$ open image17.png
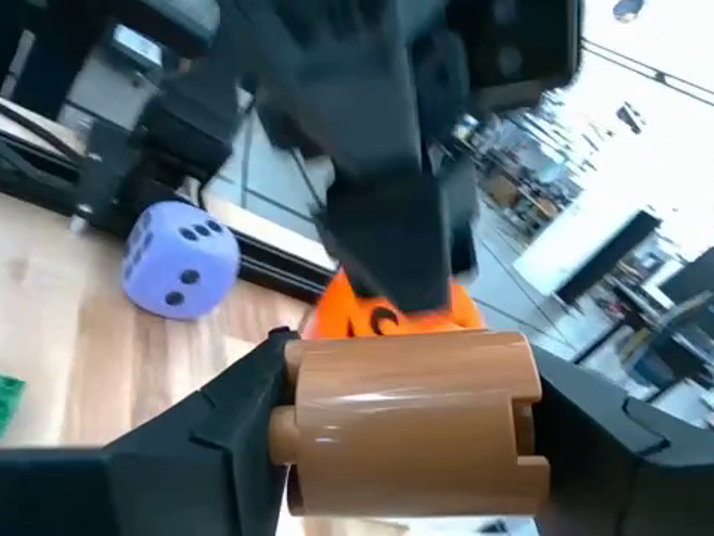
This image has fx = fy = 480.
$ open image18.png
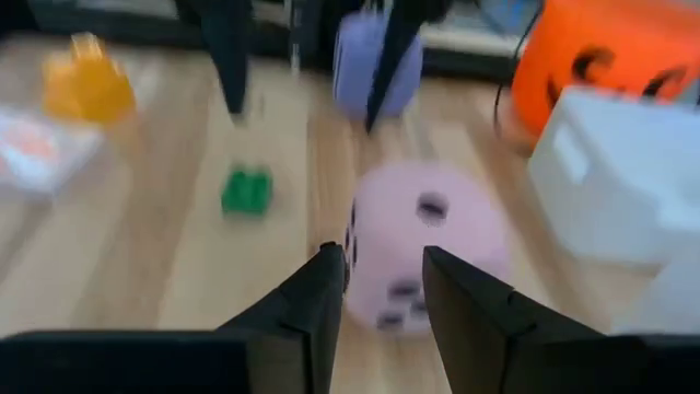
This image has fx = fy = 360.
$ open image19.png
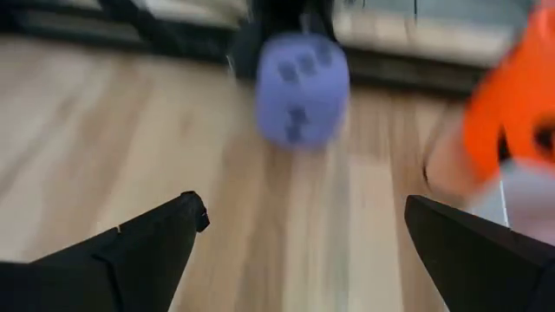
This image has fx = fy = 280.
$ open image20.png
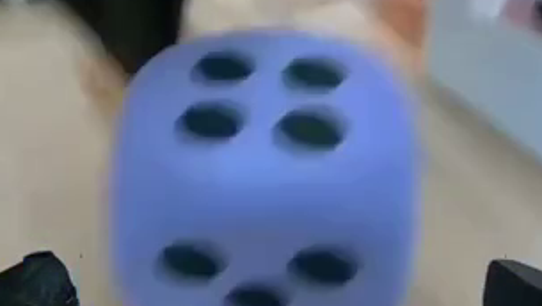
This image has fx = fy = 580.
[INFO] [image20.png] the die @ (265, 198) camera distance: 0.123 m
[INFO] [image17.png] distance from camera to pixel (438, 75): 0.168 m
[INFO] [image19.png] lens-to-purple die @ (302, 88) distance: 0.241 m
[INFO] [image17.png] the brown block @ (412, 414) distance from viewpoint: 0.077 m
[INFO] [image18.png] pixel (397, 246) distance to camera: 0.178 m
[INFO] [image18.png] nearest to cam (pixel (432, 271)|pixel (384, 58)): Pixel (432, 271)
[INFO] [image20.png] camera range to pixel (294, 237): 0.128 m
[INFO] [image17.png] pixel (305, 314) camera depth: 0.604 m
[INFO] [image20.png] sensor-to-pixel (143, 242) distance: 0.131 m
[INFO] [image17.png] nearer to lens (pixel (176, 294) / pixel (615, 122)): Pixel (176, 294)
